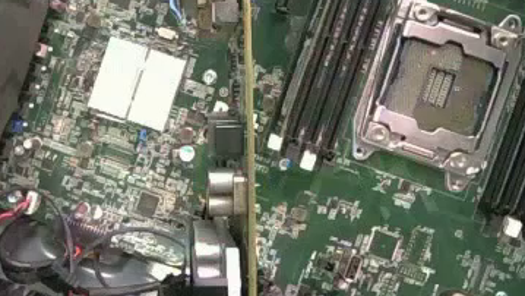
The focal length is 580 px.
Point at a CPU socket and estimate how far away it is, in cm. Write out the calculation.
Position in the image: (435, 94)
Endpoints: (414, 159), (462, 14)
Apparent size = sqrt((462 - 414)**2 + (159 - 14)**2) = 153 px
True size ~ 9.5 cm
Depth = focal length * true size / apparent size = 580 * 9.5 / 153 = 36.0 cm
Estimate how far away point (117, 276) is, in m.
0.353
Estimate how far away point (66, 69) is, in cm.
35.5
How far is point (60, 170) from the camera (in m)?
0.354
